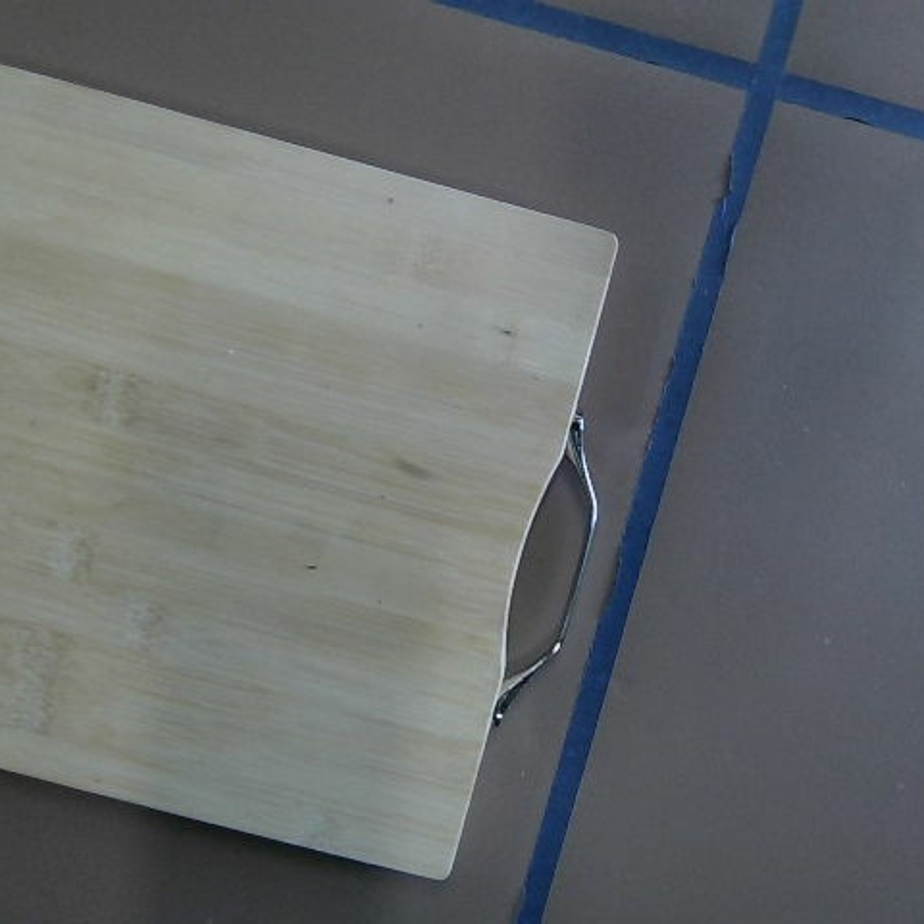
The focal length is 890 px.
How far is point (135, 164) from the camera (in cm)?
31.3
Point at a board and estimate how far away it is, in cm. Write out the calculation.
Position in the image: (224, 484)
Edges: (106, 796), (278, 143)
Apparent size = sqrt((278 - 106)**2 + (796 - 143)**2) = 675 px
Real size ~ 24.1 cm
Depth = focal length * real size / apparent size = 890 * 24.1 / 675 = 31.8 cm
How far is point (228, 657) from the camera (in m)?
0.316
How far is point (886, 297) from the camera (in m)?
0.329
